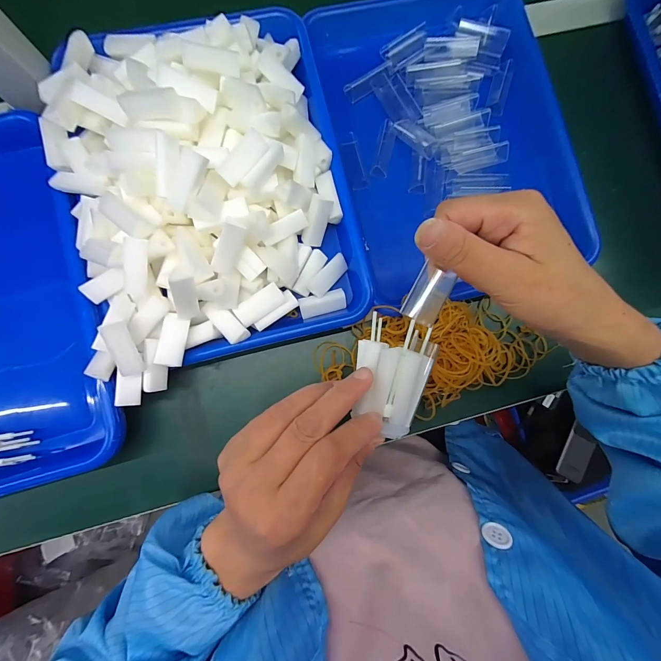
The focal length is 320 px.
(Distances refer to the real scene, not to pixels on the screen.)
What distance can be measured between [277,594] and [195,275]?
22.9cm

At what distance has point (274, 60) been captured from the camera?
302 millimetres

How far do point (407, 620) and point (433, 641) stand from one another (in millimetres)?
16

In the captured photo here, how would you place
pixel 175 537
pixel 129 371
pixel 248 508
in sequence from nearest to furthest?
pixel 248 508 < pixel 175 537 < pixel 129 371

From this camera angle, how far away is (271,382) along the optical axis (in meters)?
0.329

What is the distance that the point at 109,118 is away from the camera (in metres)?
0.298

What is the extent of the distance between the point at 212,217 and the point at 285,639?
282 mm

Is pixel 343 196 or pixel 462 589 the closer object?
pixel 462 589

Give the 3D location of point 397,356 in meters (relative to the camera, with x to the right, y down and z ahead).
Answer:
(0.039, 0.015, 0.188)

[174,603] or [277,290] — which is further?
[277,290]

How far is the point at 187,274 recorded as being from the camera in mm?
257

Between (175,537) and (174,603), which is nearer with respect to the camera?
(174,603)

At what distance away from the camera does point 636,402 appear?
0.638 ft

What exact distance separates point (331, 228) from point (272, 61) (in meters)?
0.157

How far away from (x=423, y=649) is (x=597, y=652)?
88mm

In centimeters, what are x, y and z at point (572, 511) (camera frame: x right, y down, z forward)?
(22.0, 16.5, 28.4)

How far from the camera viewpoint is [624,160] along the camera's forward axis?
0.396m

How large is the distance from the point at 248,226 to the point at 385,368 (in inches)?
6.46

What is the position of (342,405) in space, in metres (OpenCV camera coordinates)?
(0.007, 0.041, 0.178)

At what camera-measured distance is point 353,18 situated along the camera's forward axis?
0.354 meters

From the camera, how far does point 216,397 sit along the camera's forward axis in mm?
329

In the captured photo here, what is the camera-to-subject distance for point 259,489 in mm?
164

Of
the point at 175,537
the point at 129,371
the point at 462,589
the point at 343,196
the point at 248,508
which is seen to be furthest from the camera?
the point at 343,196
